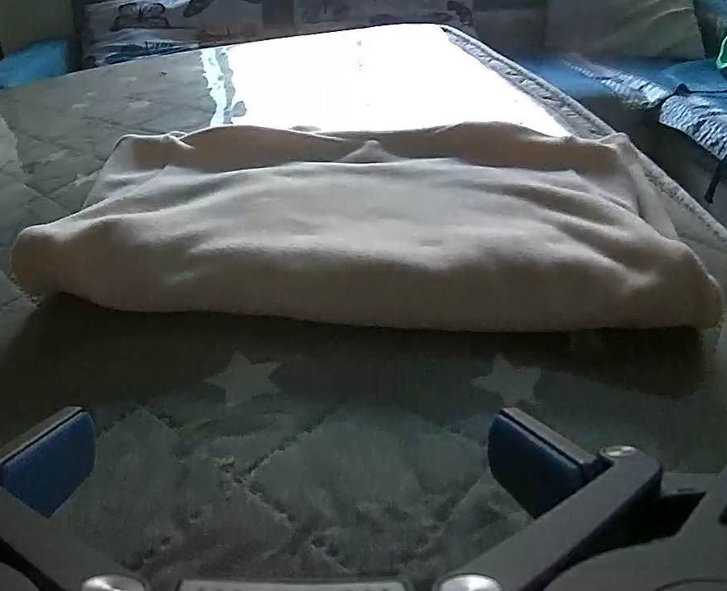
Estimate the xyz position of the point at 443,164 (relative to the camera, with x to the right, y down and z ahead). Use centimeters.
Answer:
(4.0, -6.4, 29.4)

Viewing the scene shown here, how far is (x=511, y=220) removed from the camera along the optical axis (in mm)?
242

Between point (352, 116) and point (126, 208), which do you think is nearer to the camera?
point (126, 208)

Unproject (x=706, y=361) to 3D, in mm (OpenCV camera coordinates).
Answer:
(128, 26, 199)

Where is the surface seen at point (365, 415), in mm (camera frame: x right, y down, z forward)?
(1, 38, 191)

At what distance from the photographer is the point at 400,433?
0.18m

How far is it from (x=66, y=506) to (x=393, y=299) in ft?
0.43

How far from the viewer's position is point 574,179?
27.8 centimetres

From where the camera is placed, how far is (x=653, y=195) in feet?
0.89

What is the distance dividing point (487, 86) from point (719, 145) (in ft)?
3.63

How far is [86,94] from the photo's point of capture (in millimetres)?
556

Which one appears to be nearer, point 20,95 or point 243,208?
point 243,208

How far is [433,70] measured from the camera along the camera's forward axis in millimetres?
518

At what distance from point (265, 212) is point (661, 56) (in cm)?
205.7

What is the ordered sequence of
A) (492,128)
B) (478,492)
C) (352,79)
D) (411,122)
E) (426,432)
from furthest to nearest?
(352,79) > (411,122) > (492,128) > (426,432) > (478,492)

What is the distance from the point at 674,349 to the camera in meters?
0.21

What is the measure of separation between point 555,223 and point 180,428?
0.532ft

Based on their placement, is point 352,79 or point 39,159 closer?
point 39,159

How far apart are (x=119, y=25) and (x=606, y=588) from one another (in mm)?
2086

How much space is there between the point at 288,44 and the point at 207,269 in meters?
0.50

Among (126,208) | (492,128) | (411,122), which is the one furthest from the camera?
(411,122)

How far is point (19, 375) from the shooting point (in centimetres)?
21.3

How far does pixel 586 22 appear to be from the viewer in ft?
6.17
